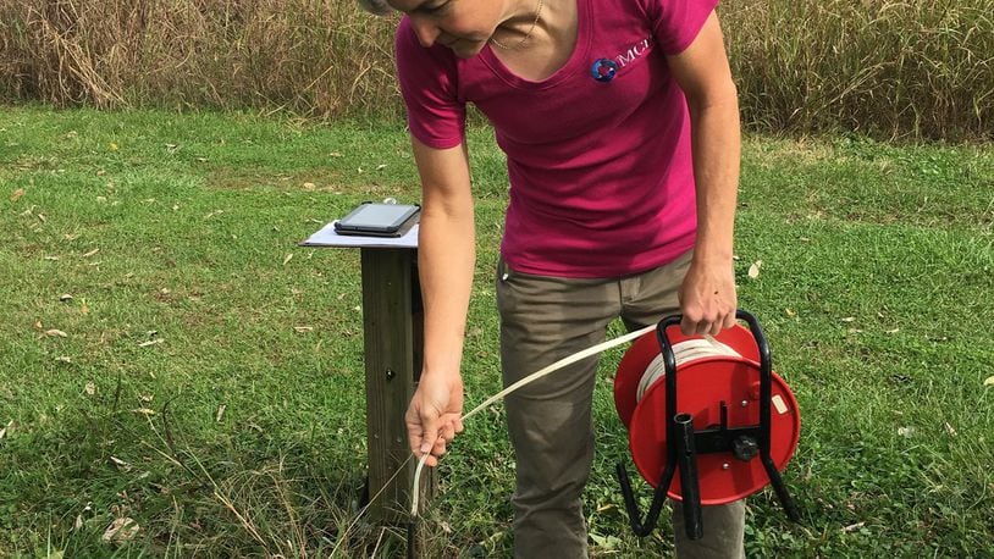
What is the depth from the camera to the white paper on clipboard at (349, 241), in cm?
267.7
